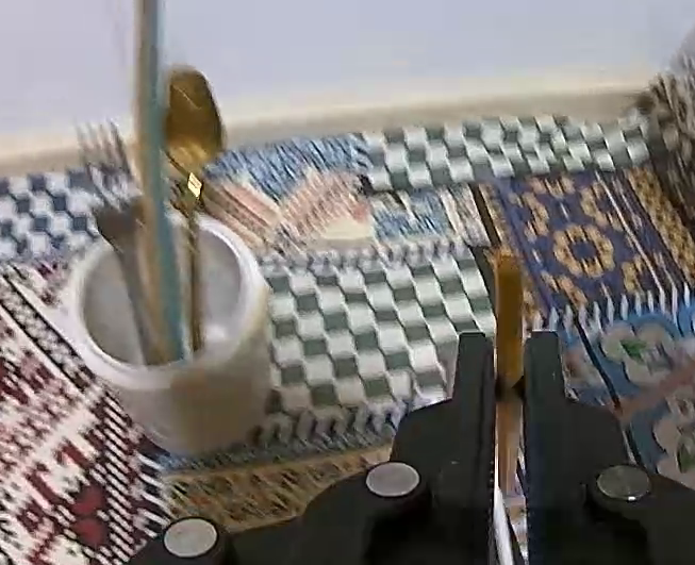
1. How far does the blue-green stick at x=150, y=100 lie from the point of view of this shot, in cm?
27.6 cm
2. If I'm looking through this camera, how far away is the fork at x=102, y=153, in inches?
16.2 in
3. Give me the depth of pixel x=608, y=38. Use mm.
426 mm
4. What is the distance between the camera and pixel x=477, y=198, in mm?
434 mm
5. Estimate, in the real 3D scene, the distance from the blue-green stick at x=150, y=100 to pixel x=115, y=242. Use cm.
6.6 cm
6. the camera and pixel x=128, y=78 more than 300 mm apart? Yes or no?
Yes
